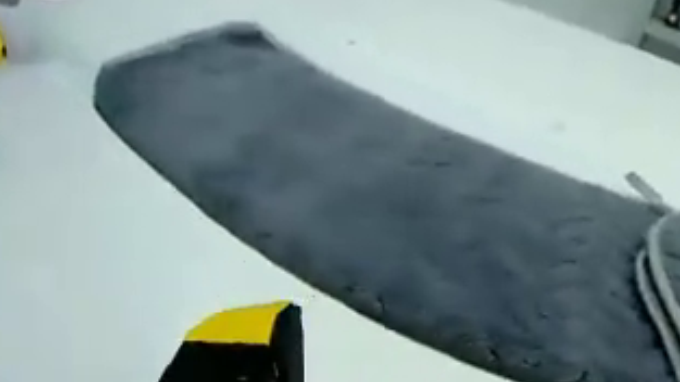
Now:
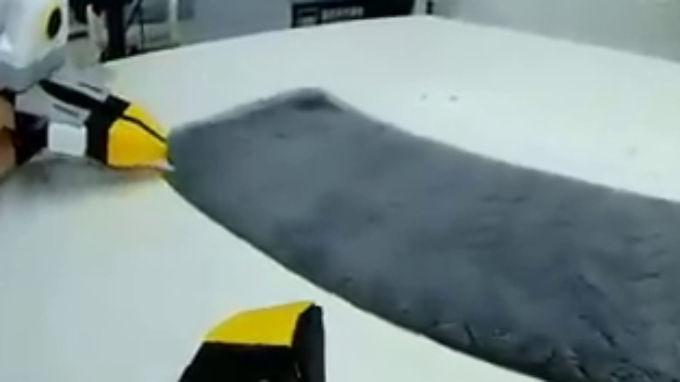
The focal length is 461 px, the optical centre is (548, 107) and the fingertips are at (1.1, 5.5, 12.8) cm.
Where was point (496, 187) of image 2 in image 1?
[422, 150]
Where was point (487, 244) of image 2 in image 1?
[409, 211]
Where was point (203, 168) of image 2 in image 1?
[132, 101]
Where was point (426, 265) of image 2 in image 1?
[346, 228]
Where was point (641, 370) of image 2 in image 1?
[553, 358]
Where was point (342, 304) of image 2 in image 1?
[259, 259]
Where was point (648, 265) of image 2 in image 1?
[567, 252]
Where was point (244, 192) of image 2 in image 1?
[170, 129]
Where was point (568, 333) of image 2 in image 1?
[482, 314]
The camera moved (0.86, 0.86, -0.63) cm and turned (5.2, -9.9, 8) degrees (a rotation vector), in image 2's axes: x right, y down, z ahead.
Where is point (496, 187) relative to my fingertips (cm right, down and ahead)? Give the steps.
Match in image 1: (422, 150)
Lens distortion: too large to triangulate
Depth ~ 29.6 cm
Right of the camera = (x - centre x) * depth / focal length = (496 - 548) * 29.6 / 461 = -3.3 cm
Down from the camera = (y - centre y) * depth / focal length = (187 - 107) * 29.6 / 461 = 5.1 cm
Offset = (right, down, depth) - fingertips = (-3.3, 5.1, 29.6) - (1.1, 5.5, 12.8) = (-4.4, -0.4, 16.8) cm
Between the fingers? no
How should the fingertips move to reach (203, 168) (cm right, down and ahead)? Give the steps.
Match in image 1: (132, 101)
Lens distortion: too large to triangulate
Depth ~ 24.0 cm
Right of the camera ~ -22.9 cm
Down from the camera ~ 4.0 cm
Offset = (right, down, depth) - fingertips = (-22.9, 4.0, 24.0) - (1.1, 5.5, 12.8) = (-24.0, -1.5, 11.2) cm
Between the fingers? no
